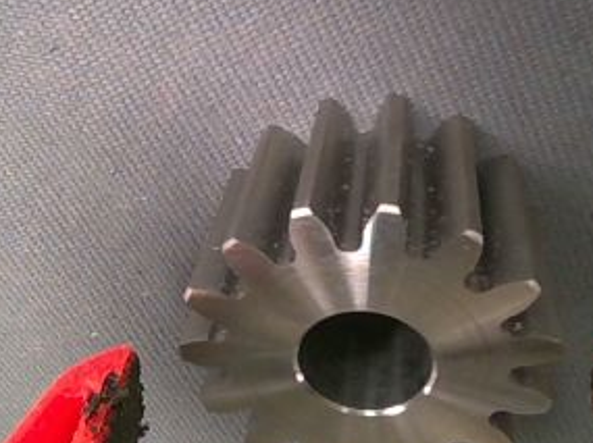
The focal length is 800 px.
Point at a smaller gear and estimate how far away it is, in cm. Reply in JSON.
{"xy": [367, 304], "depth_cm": 8.1}
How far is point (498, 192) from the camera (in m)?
0.091
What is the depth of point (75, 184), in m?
0.108
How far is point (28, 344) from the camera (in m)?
0.125
